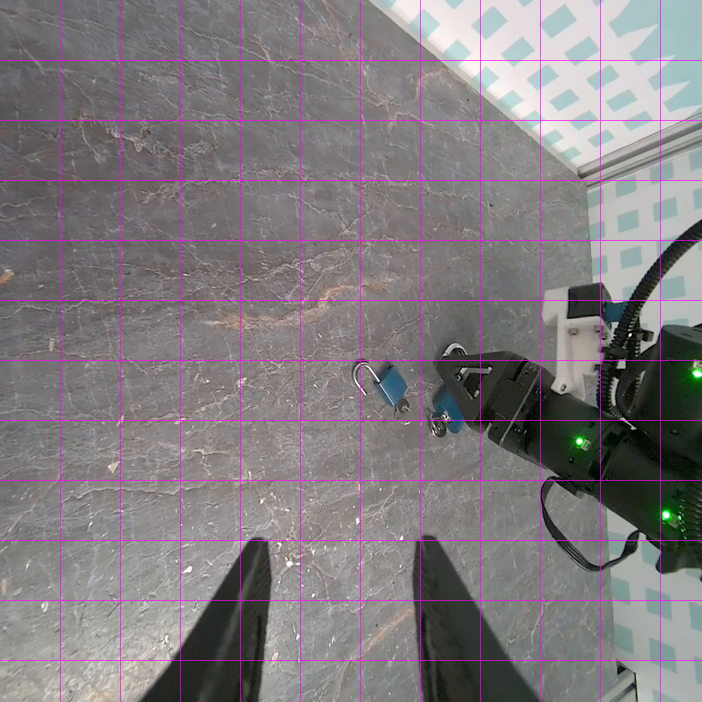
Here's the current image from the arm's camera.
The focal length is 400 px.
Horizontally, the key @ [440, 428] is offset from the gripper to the right.
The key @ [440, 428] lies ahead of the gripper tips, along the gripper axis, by 24.9 cm.
